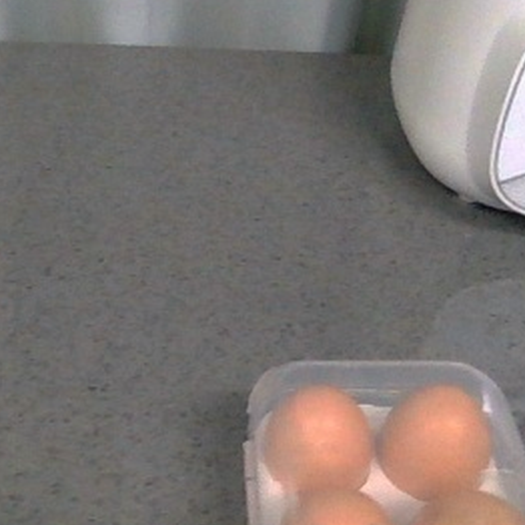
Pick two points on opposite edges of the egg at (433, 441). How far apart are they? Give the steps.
Actual size ≈ 4.1 cm
Edges: (379, 455), (488, 428)
Apparent size = √((488 - 379)² + (455 - 428)²) = 112 px
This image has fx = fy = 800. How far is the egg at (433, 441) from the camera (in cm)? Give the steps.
Distance from the camera = focal length · actual size / apparent size = 800 · 4.1 / 112 = 29.3 cm
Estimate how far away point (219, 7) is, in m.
0.68
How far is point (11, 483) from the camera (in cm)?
33.3
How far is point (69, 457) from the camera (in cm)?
34.5
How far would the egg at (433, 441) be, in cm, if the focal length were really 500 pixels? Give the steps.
Distance from the camera = focal length · actual size / apparent size = 500 · 4.1 / 112 = 18.3 cm
